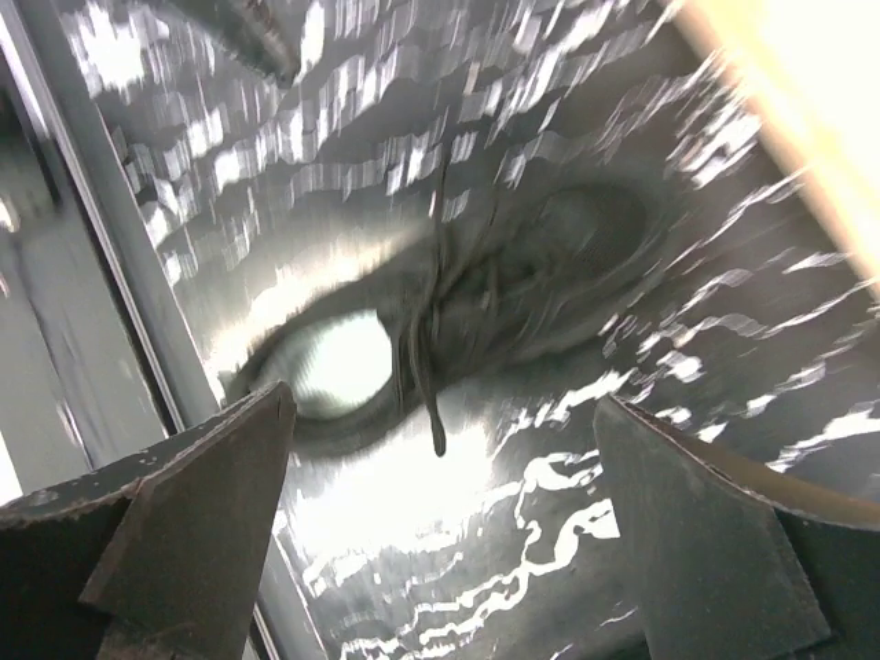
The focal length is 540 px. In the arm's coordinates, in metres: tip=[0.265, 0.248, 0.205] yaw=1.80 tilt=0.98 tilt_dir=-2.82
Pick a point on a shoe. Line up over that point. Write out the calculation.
Shoe: at (462, 305)
Going straight down, the gripper lands at: (485, 398)
Gap right in the picture ≈ -0.002 m
Gap up in the picture ≈ 0.043 m
Picture right, in the arm's axes = (cos(yaw), sin(yaw)) = (cos(1.80), sin(1.80)) = (-0.227, 0.974)
Picture up, in the arm's axes = (-sin(yaw), cos(yaw)) = (-0.974, -0.227)
Move = gap right · picture right + gap up · picture up = -0.002 · (-0.227, 0.974) + 0.043 · (-0.974, -0.227) = (-0.041, -0.012) m
New position = tip + move = (0.265, 0.248) + (-0.041, -0.012) = (0.224, 0.236) m
Length of the move = √((-0.041)² + (-0.012)²) = 0.043 m
Lined up before the move (within 0.02 m)? 0.043 ≥ 0.02, so no
